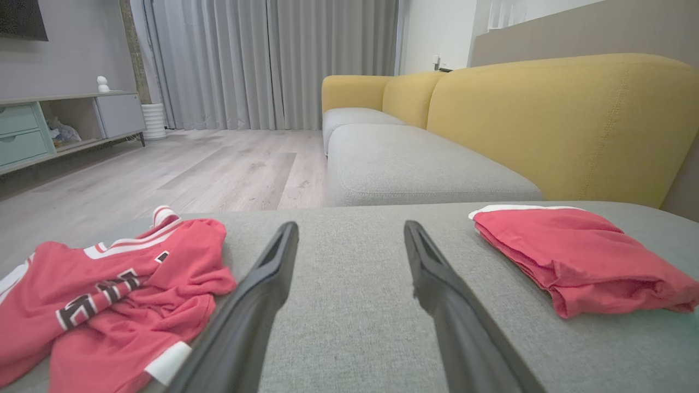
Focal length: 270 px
**Question:** what is the distance from camera to the surface at (141, 54) minus the distance to the surface at (539, 57)
**Answer:** about 65 in

**Question:** Tell me how far into the scene the surface at (397, 282) sits, measured from the camera.
**Answer:** about 11 in

**Question:** How far back from the lens is the surface at (99, 287)?
**Answer:** about 9 in

**Question:** I'm trying to figure out if the surface at (176, 268) or the surface at (597, 139) is closer to the camera. Which?
**Answer:** the surface at (176, 268)

**Question:** What's the length of the vector from the surface at (99, 287) to the surface at (176, 268)?
**Answer:** about 2 in

**Question:** the surface at (493, 330) further than 2 in from cam
Return a boolean.
**Answer:** true

**Question:** Could you tell me how far apart the surface at (493, 330) and the surface at (597, 139) really are?
**Answer:** about 32 in

